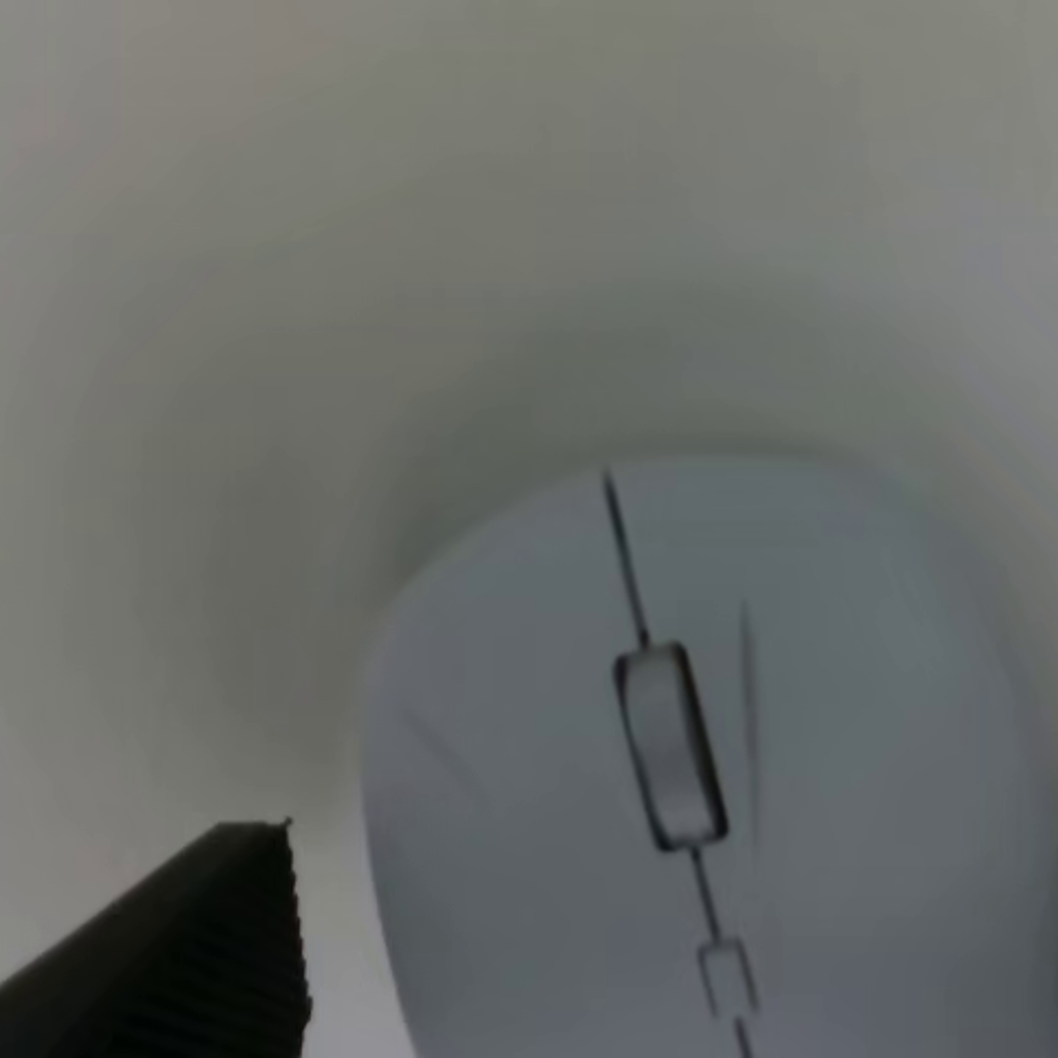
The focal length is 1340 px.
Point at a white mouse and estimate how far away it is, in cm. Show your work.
Location: (708, 781)
Endpoints: (364, 758), (1039, 758)
Size in pixels = 1039 - 364 = 675 px
Actual size: about 5.8 cm
Distance from the camera = focal length * actual size / size in pixels = 1340 * 5.8 / 675 = 11.5 cm
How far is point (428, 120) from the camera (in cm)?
11.0
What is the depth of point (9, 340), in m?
0.12
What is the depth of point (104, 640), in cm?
12.5
